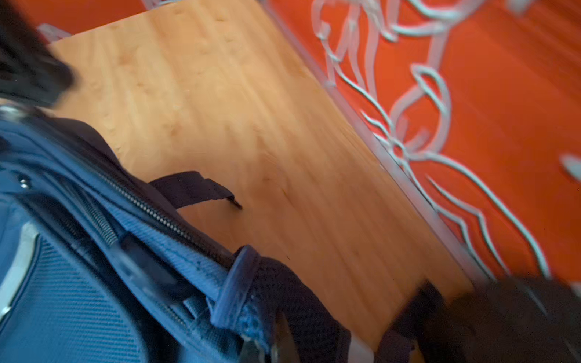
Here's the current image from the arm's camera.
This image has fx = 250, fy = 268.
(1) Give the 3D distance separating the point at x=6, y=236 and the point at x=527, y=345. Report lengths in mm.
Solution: 389 mm
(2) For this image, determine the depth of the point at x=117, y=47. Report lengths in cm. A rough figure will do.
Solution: 43 cm
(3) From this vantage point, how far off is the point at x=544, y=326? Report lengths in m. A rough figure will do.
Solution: 0.22 m
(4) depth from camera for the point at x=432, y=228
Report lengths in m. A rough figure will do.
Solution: 0.33 m
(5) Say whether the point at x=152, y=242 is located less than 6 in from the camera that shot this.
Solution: yes
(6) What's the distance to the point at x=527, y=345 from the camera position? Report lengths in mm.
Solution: 217 mm
